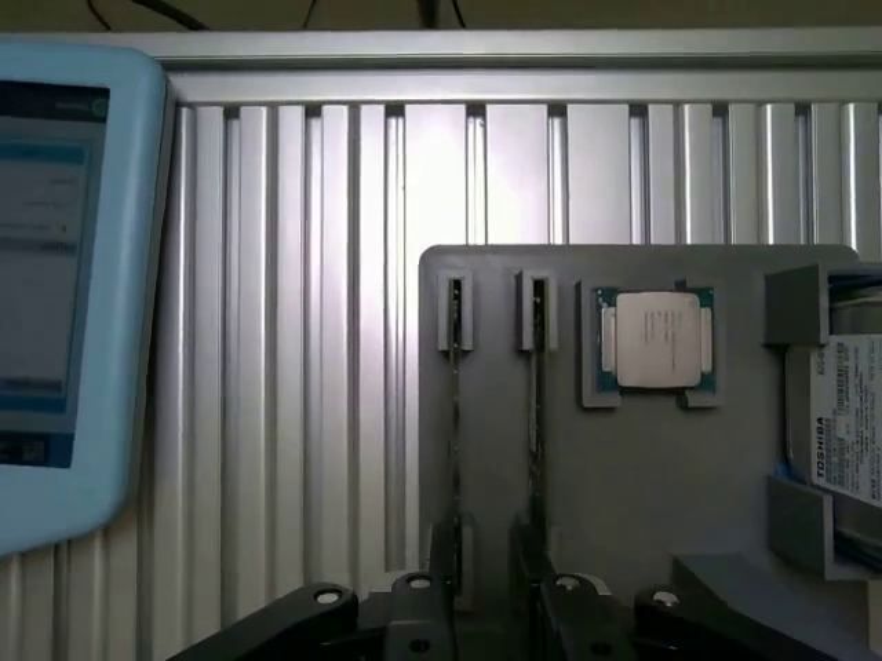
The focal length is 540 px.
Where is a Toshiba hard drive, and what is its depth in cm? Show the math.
Pixel: (848, 427)
Edges: (833, 335), (833, 492)
Apparent span = 492 - 335 = 157 px
Physical span: about 6.3 cm
Depth = focal length * physical span / apparent span = 540 * 6.3 / 157 = 21.7 cm
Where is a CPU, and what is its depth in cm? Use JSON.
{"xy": [655, 340], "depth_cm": 24.0}
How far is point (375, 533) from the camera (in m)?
0.260
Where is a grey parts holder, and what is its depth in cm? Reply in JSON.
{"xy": [620, 468], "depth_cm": 25.2}
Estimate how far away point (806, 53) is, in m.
0.261
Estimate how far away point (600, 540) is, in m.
0.251
